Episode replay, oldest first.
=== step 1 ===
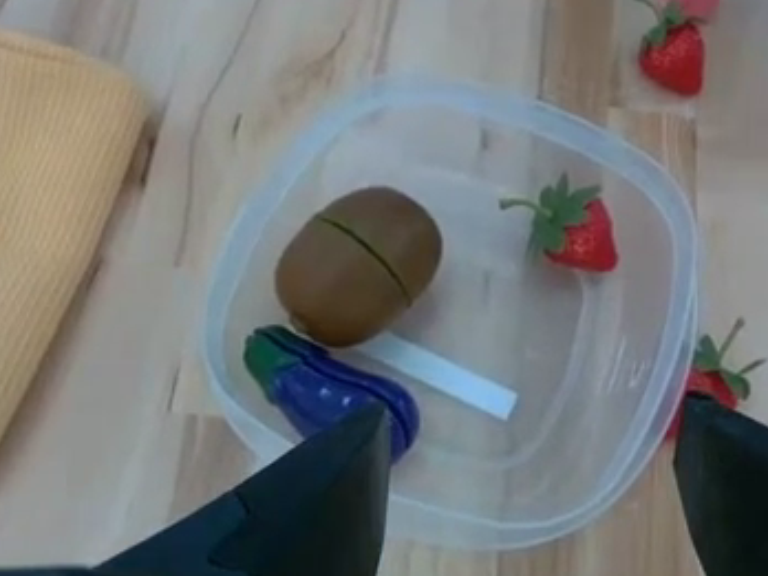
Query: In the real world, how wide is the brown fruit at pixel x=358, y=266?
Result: 6.6 cm
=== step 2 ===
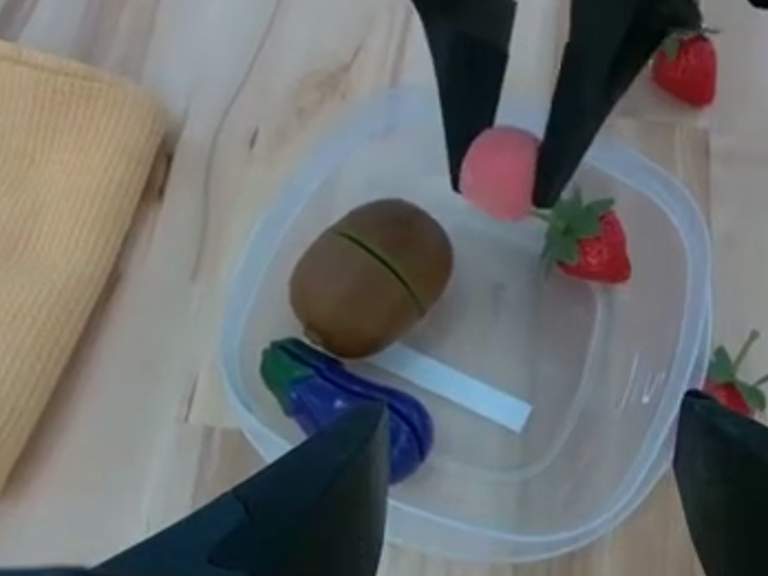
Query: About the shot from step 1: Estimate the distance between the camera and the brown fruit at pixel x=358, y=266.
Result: 25.7 cm
